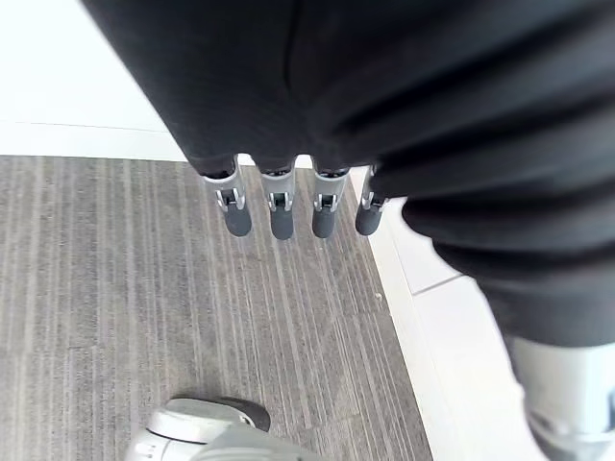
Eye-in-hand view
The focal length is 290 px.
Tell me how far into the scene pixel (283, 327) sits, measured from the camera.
604 millimetres

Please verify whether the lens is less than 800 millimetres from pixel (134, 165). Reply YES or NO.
YES

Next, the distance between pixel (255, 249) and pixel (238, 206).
513 millimetres

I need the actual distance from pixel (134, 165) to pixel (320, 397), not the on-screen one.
618 millimetres

